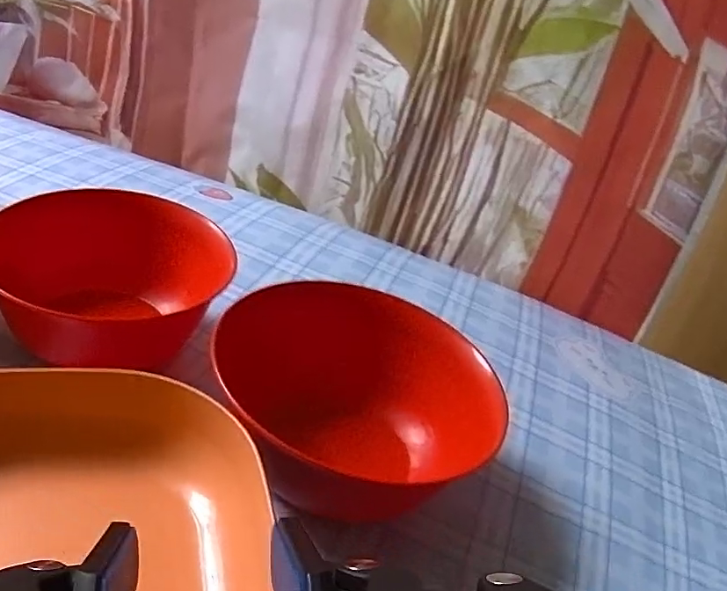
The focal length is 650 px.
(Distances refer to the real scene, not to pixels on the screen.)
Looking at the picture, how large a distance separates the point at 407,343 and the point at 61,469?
16.1 centimetres

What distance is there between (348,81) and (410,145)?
0.073m

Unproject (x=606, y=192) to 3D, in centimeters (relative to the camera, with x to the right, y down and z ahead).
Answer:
(18.9, -8.1, 48.0)

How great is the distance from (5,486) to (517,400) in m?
0.263

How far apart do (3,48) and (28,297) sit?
0.481m

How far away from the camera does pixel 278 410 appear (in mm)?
281

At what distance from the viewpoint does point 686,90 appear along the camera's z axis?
43.1cm

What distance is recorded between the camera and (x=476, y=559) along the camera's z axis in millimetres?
250

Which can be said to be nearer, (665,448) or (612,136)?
(665,448)

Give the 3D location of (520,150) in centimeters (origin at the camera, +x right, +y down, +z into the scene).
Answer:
(12.6, -11.3, 49.7)

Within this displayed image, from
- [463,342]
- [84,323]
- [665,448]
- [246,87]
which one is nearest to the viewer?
[84,323]

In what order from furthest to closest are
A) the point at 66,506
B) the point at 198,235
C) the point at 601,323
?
1. the point at 601,323
2. the point at 198,235
3. the point at 66,506

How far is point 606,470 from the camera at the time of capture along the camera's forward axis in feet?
1.063

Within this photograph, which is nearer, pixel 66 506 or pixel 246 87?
pixel 66 506

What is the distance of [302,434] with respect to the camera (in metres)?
0.276

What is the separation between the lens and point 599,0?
429 millimetres

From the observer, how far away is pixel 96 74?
1.972 ft

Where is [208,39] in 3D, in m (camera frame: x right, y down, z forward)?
(-0.127, -0.234, 0.552)

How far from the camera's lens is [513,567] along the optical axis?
251mm

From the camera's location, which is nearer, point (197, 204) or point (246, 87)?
point (197, 204)

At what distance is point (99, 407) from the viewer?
19.3 cm

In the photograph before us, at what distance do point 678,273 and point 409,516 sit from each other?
33.9 cm

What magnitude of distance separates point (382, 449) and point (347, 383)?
3.6 cm
